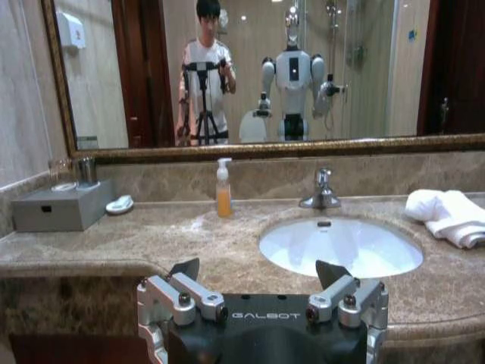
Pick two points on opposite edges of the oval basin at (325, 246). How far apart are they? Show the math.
True size: about 44.1 cm
Edges: (260, 244), (420, 250)
Size in the image = sqrt((420 - 260)^2 + (250 - 244)^2) = 160 px
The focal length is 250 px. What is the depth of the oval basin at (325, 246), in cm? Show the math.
Distance = focal length * true size / size in the image = 250 * 44.1 / 160 = 68.9 cm
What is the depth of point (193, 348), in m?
0.129
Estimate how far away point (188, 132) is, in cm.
205.1
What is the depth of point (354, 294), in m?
0.137
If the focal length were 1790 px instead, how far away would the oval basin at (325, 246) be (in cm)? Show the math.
Distance = focal length * true size / size in the image = 1790 * 44.1 / 160 = 493.4 cm
